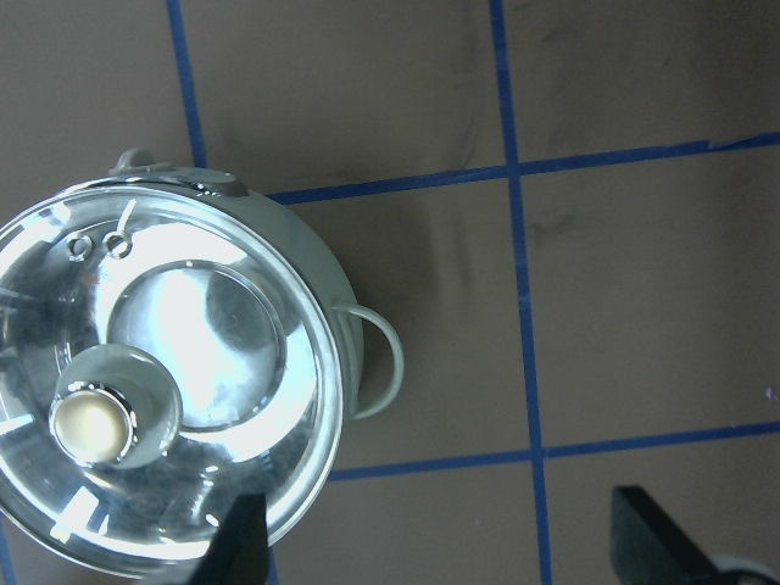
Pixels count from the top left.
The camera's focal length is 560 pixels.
- Would moving the gripper 0.07m in its pointing direction leave it still before the lid? (yes/no)
= yes
- State the lateral offset of the lid with respect to the gripper tips. [m] Positive means left.
= +0.13
